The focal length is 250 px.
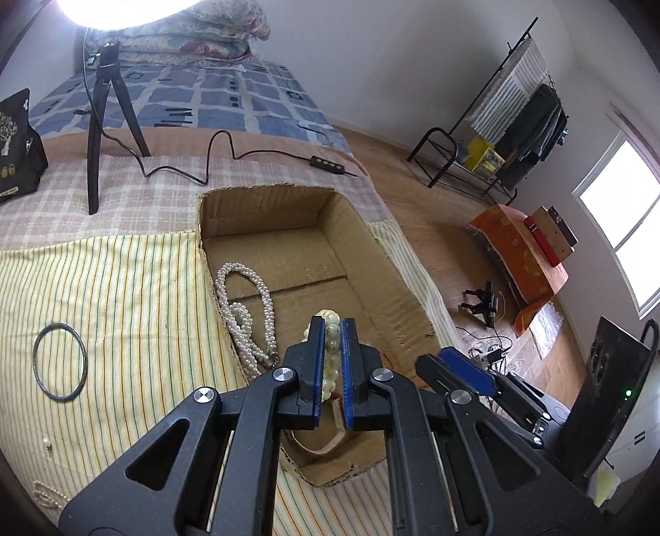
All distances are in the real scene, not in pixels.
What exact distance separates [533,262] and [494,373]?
1404mm

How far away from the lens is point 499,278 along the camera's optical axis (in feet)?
4.45

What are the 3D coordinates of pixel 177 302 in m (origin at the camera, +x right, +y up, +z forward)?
(-0.138, -0.038, 0.198)

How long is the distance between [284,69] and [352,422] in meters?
1.45

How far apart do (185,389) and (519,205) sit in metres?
3.13

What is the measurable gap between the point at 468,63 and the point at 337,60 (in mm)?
1062

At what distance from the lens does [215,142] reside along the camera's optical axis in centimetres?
36.3

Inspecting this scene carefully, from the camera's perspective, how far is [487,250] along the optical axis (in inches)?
55.75

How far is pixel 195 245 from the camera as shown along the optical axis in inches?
9.48

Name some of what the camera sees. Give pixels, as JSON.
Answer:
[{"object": "bracelet", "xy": [332, 351]}]

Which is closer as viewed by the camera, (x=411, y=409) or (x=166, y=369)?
(x=411, y=409)

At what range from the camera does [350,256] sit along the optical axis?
29.6 centimetres

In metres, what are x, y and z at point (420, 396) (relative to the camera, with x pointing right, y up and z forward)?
(0.027, -0.042, 0.067)

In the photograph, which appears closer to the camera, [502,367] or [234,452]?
[234,452]

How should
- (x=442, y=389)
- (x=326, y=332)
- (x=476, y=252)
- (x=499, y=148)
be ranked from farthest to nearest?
(x=499, y=148) > (x=476, y=252) > (x=442, y=389) > (x=326, y=332)

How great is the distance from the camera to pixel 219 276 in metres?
0.22

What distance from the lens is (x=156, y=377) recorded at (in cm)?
15.1

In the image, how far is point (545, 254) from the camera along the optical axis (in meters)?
1.25
